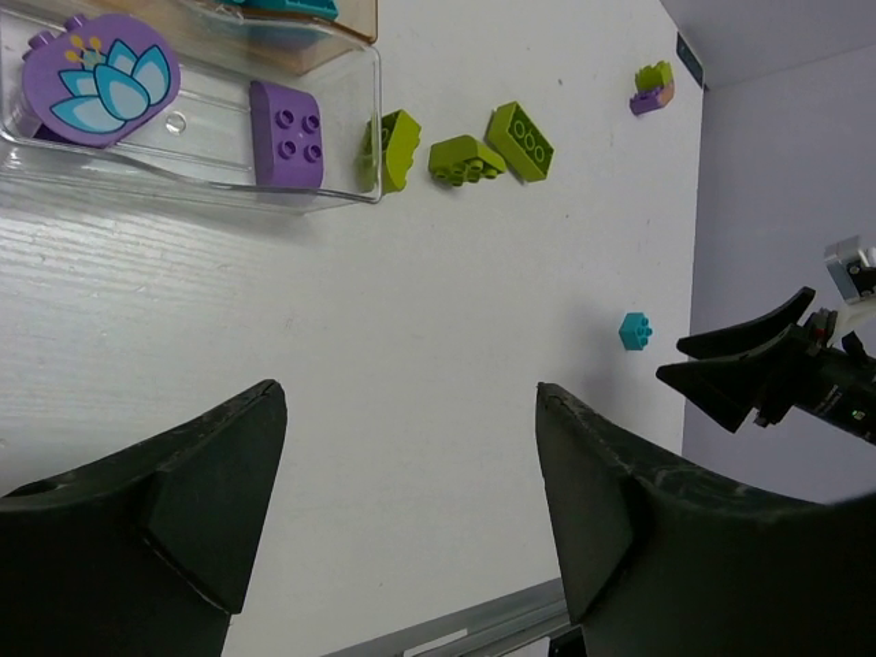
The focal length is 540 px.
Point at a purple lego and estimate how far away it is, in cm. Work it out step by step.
Position in the image: (288, 133)
Endpoints: (253, 137), (320, 132)
Span in the image = sqrt((320 - 253)^2 + (137 - 132)^2) = 67 px
True span ≈ 3.6 cm
Distance from the camera = focal length * true span / span in the image = 540 * 3.6 / 67 = 29.0 cm
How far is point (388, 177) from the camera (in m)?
0.330
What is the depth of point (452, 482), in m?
0.417
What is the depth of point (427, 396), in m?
0.396
